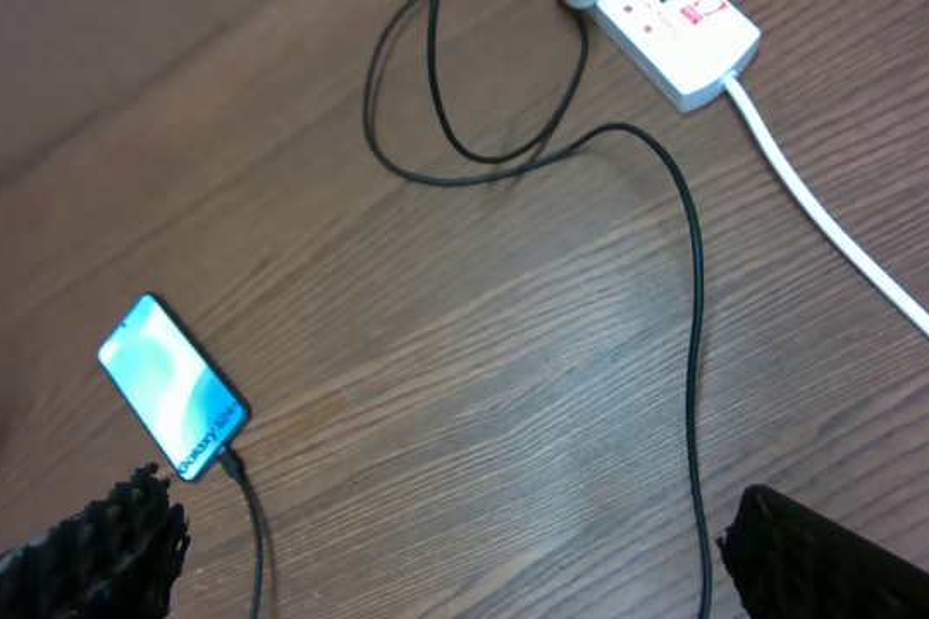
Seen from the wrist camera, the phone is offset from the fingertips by 9 inches left.
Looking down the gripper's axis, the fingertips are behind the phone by 12 inches.
